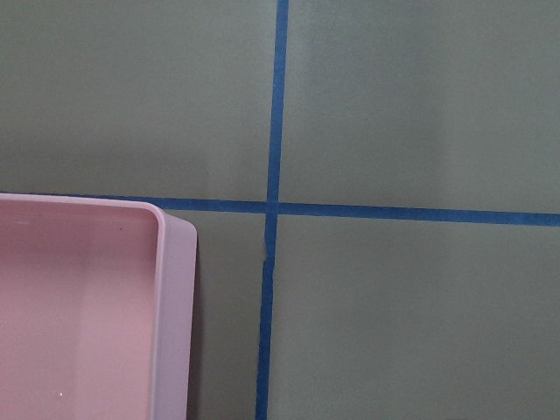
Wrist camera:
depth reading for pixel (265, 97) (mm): 356
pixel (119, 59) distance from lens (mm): 369
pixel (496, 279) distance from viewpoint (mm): 332
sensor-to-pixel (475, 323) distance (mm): 331
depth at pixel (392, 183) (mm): 343
